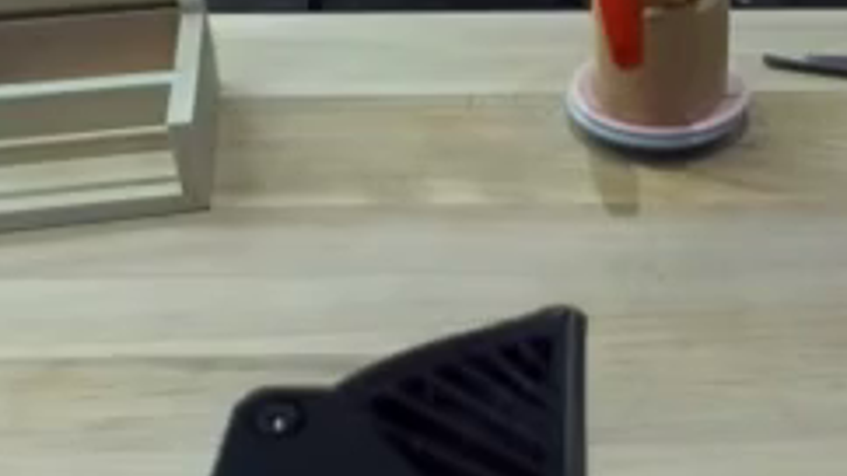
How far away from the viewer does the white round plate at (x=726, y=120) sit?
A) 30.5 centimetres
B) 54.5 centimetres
B
